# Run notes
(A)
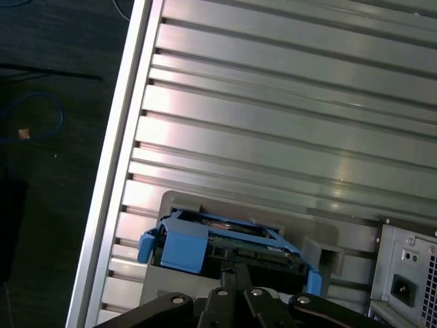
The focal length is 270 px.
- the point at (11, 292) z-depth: 111.1 centimeters
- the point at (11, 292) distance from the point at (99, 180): 117.6 centimeters
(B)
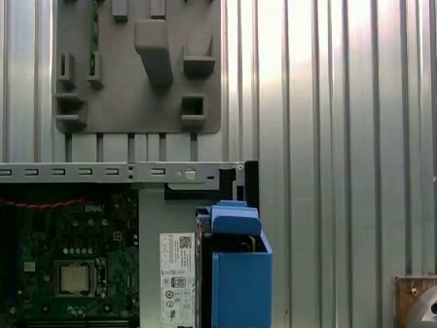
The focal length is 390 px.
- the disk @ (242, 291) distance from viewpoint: 12.1 centimeters
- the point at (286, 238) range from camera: 49.4 centimeters
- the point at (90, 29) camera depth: 48.2 centimeters
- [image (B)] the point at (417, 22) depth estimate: 52.8 centimeters
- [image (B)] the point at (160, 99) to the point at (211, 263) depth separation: 36.3 centimeters
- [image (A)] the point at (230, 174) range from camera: 33.0 centimeters
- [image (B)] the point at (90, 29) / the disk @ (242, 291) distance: 45.0 centimeters
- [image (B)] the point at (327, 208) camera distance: 50.1 centimeters
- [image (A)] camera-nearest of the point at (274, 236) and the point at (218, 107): The point at (274, 236)
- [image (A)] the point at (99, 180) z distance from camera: 32.6 centimeters
